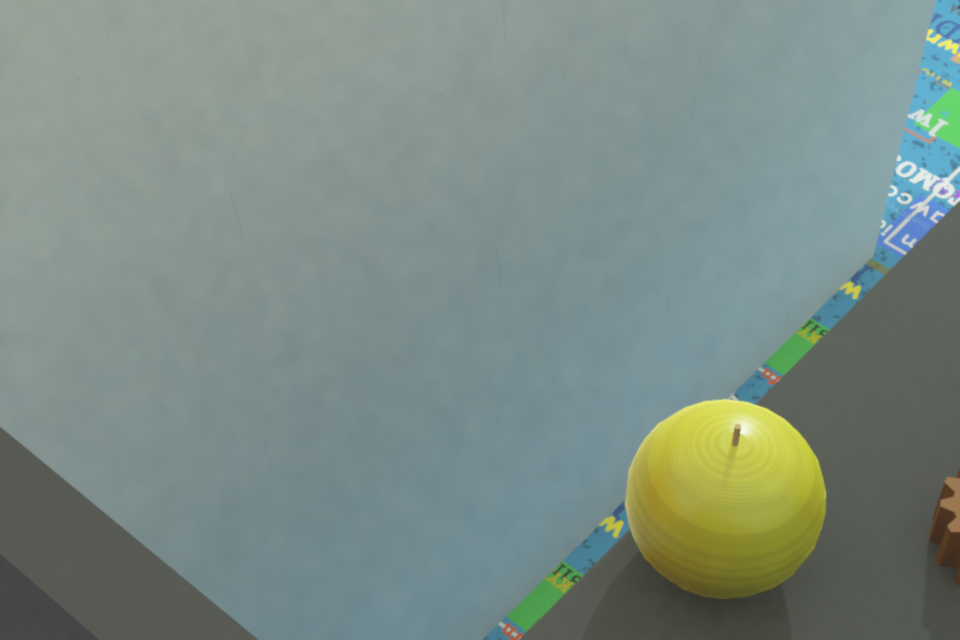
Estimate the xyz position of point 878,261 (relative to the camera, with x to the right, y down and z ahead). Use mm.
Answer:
(419, -62, 1987)

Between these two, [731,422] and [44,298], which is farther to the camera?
[44,298]

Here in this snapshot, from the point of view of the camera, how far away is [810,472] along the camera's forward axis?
2.238ft

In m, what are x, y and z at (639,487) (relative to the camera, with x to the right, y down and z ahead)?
(0.058, 0.061, 0.687)

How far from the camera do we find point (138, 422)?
42.21 inches

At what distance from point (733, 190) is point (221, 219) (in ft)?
2.178

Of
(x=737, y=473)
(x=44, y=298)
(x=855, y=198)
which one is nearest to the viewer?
(x=737, y=473)

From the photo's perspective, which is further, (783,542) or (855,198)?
(855,198)

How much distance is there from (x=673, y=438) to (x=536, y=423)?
2.753 feet

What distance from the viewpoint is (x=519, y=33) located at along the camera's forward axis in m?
1.176

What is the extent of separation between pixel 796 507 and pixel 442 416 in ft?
2.362

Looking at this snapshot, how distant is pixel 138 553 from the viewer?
1.214 ft

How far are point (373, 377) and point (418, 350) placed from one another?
4.6 cm

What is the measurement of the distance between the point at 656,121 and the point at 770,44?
0.150m

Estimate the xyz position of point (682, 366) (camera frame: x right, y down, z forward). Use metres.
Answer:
(0.184, 0.042, 1.717)

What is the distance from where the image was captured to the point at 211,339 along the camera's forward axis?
1.086 metres

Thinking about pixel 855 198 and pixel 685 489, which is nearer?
pixel 685 489

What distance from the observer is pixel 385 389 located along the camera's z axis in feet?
4.221

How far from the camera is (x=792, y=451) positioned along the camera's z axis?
0.681m

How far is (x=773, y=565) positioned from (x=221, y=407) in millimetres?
528

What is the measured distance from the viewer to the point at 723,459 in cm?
67.2

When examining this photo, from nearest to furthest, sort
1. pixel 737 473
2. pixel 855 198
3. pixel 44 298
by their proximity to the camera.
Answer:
pixel 737 473 → pixel 44 298 → pixel 855 198

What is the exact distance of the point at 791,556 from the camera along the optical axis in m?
0.678
